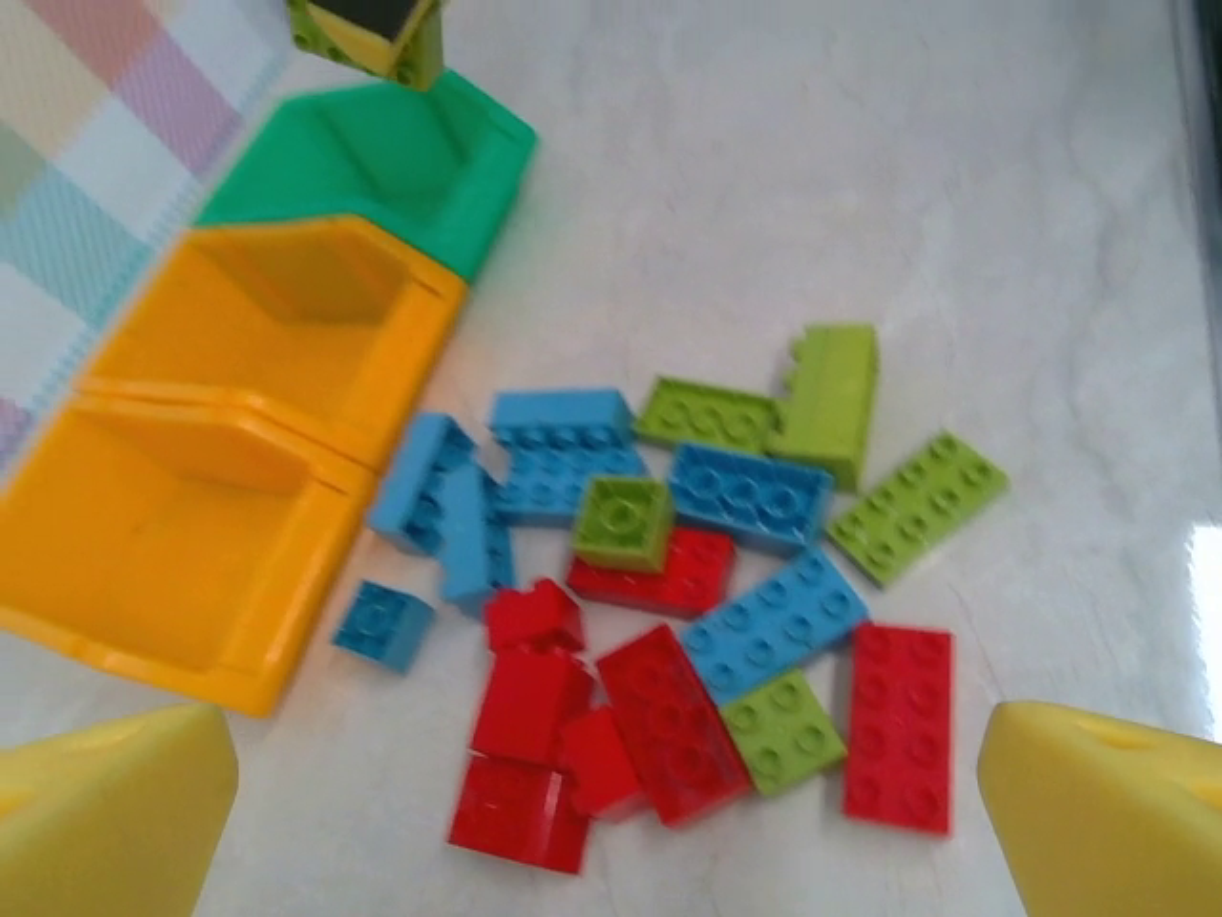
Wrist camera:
How wide is the small green brick located at x=948, y=482 where the fingers would close on it? Roughly is fine. Answer in a sentence. Answer: Measured across, the small green brick located at x=948, y=482 comes to 31 mm.
What gripper opening do I need for the blue lego brick located at x=766, y=631? Roughly is fine. Answer in a sentence. Answer: To fit around the blue lego brick located at x=766, y=631, the fingers should spread 31 mm.
The small green brick located at x=948, y=482 length? Roughly is fine. Answer in a sentence. Answer: The overall length of the small green brick located at x=948, y=482 works out to 64 mm.
What length does the blue lego brick located at x=766, y=631 have? Roughly is fine. Answer in a sentence. Answer: The actual length of the blue lego brick located at x=766, y=631 is close to 63 mm.
